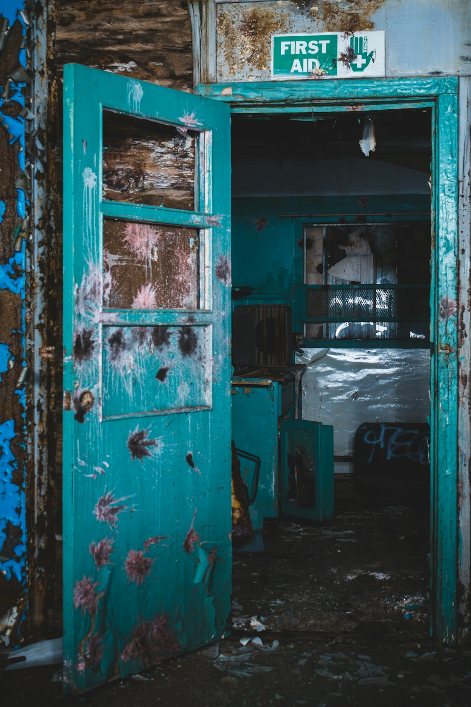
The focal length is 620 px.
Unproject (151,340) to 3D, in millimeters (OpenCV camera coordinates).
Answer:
(-313, -48, 2322)

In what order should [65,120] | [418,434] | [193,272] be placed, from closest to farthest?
[65,120]
[193,272]
[418,434]

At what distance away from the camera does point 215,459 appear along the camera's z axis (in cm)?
249

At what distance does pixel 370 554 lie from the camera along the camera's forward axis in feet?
11.8

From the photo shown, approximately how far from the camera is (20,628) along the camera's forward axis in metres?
2.46

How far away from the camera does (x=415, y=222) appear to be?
18.9 ft

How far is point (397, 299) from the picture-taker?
577 cm

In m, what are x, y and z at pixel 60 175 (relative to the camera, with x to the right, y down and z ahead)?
(-0.73, -0.75, 2.62)

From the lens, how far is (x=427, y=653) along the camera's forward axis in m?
2.45

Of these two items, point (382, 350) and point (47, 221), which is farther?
point (382, 350)

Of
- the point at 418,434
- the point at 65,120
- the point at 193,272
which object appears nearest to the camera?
the point at 65,120

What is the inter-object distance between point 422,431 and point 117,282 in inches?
142

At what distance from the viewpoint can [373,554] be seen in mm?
3613

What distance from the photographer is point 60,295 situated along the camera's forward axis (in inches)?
103

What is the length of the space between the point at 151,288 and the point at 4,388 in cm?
70

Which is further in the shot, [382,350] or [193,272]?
[382,350]

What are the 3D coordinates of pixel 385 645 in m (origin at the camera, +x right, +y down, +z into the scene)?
(0.60, 1.18, 2.51)

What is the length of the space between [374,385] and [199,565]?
3611 millimetres

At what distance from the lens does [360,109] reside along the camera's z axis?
8.57 ft

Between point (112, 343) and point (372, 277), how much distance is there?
404 cm

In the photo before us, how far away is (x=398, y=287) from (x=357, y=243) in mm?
569

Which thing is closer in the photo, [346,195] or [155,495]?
[155,495]

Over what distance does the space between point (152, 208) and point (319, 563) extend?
220cm
